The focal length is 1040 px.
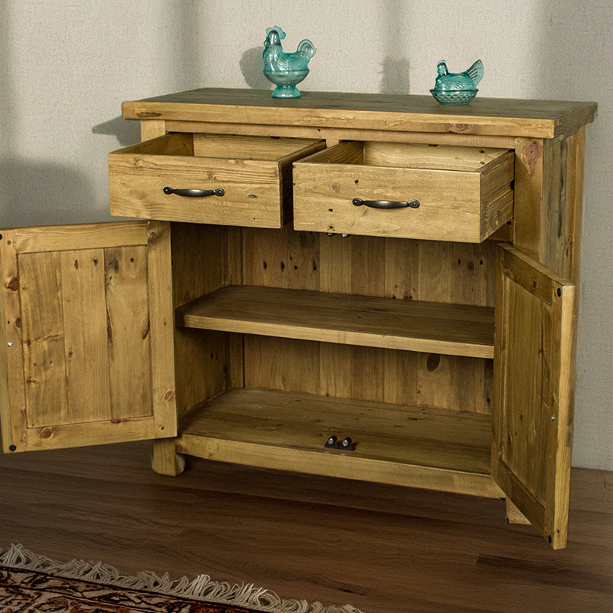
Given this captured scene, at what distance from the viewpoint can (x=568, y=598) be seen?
2.10 m

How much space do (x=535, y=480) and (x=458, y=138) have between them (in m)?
0.76

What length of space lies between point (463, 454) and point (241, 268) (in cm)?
84

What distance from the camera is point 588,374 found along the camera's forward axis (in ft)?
8.91

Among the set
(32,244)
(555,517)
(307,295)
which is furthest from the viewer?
(307,295)

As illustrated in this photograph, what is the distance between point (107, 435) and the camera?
254 centimetres

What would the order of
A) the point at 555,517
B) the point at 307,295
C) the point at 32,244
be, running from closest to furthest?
the point at 555,517 → the point at 32,244 → the point at 307,295

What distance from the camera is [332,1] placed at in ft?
9.00

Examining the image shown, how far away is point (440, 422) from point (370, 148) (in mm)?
727

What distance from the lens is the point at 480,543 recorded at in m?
2.33

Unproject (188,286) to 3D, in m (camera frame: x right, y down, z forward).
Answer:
(-0.30, -0.05, 2.71)

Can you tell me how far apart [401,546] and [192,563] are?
0.46m

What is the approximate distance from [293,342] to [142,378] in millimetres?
511

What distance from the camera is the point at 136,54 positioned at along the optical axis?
2.98 metres

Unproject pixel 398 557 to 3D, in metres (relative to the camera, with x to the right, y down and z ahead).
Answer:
(0.20, 0.55, 2.27)

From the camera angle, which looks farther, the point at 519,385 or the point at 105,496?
the point at 105,496

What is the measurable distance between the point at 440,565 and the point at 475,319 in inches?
24.7

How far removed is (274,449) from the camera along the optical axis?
8.41 ft

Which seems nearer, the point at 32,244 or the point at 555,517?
the point at 555,517

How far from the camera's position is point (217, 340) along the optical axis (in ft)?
9.43

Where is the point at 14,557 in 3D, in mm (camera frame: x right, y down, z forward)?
(-630, 541, 2267)

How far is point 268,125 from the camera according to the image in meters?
2.46
